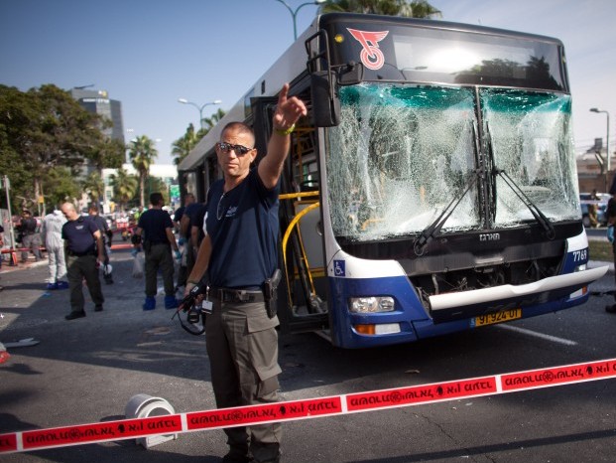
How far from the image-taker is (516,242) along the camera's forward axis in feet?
13.9

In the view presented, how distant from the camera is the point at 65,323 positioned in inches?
313

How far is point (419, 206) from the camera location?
4062 mm

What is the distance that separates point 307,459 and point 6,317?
7.93 meters

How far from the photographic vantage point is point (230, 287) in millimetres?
2699

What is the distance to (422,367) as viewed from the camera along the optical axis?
4.65 metres

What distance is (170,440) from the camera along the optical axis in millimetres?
3531

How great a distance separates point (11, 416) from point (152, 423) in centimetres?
244

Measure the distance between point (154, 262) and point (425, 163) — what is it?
5.95 m

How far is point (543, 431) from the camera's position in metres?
3.26

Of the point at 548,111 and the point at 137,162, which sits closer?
the point at 548,111

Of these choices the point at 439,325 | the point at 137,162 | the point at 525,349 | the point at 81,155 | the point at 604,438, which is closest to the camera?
the point at 604,438

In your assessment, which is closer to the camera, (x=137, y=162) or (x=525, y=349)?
(x=525, y=349)

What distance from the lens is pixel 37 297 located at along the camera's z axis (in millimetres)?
10992

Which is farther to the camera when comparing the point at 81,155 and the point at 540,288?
the point at 81,155

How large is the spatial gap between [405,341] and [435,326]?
31 cm

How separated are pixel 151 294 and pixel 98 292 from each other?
3.12ft

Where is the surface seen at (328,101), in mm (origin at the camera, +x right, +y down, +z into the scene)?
(135, -840, 3137)

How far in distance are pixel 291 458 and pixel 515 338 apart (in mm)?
3243

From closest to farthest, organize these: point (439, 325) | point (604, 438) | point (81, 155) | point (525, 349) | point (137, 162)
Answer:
point (604, 438), point (439, 325), point (525, 349), point (81, 155), point (137, 162)

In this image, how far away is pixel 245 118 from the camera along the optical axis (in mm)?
6016

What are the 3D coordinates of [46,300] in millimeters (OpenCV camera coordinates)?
(-5683, 1496, 10492)

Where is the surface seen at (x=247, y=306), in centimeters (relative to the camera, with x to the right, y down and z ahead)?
(-34, 42, 270)
